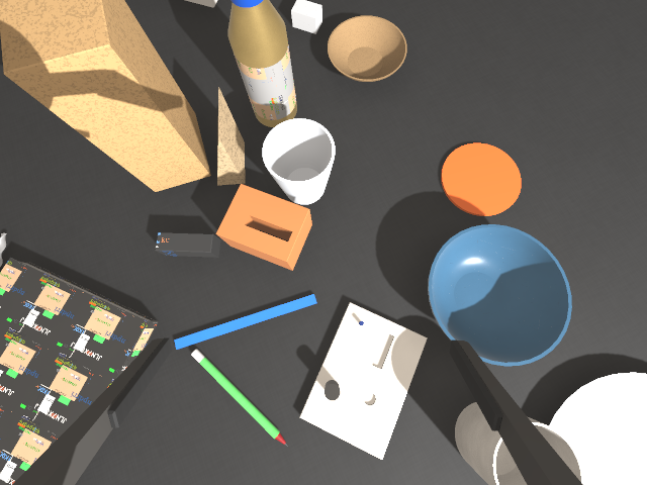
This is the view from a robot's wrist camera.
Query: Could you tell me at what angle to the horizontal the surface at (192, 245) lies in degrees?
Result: 0 deg.
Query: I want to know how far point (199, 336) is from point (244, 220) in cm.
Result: 12.9 cm.
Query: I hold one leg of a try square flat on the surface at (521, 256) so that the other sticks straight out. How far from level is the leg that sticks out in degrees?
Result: 30 deg.
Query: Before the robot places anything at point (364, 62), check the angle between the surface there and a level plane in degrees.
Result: 0 deg.
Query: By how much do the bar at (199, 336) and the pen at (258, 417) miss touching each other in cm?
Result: 0.6 cm.
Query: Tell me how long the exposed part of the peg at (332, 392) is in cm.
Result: 2.3 cm.
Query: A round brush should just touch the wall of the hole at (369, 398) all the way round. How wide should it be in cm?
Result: 1.2 cm.
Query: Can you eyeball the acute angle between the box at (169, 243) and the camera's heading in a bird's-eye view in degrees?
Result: 84 deg.
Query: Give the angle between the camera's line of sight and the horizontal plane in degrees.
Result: 76 deg.
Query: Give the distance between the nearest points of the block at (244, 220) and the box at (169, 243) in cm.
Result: 1.2 cm.
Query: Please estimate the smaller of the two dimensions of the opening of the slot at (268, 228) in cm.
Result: 1.1 cm.
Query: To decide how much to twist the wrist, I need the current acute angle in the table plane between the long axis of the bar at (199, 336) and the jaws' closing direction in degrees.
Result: 18 deg.
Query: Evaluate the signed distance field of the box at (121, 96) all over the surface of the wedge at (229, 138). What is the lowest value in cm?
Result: 0.7 cm.
